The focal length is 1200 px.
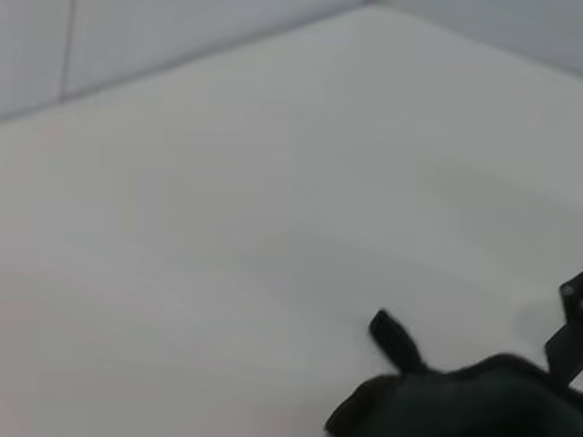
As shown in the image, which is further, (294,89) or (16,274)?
(294,89)

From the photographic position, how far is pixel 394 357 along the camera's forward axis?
0.539 meters

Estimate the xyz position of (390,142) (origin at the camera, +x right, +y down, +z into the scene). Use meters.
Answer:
(0.064, -0.049, 0.766)

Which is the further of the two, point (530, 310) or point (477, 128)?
point (477, 128)

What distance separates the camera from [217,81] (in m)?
0.797

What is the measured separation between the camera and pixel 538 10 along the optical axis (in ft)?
3.170

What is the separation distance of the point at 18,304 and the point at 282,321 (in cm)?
11.4

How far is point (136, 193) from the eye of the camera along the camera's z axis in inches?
24.92

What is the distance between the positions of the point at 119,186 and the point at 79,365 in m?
0.161

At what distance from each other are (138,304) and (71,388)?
0.070 meters

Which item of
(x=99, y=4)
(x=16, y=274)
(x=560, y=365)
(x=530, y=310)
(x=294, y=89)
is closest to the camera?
(x=560, y=365)

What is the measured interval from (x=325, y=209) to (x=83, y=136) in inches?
5.54

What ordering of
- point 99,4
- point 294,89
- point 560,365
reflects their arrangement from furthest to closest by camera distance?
point 294,89 > point 99,4 > point 560,365

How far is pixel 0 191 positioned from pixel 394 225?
0.206 m

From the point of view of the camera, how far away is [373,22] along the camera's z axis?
98.7 cm

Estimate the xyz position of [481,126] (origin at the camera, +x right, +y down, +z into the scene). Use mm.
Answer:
(132, -64, 826)

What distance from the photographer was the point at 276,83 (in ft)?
2.678

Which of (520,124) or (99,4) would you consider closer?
(99,4)

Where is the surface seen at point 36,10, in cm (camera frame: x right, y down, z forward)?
(-13.7, -11.3, 66.6)

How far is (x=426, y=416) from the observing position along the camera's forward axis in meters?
0.449

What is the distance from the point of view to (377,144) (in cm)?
75.8

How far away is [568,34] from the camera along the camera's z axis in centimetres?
96.1

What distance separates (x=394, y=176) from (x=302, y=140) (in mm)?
63
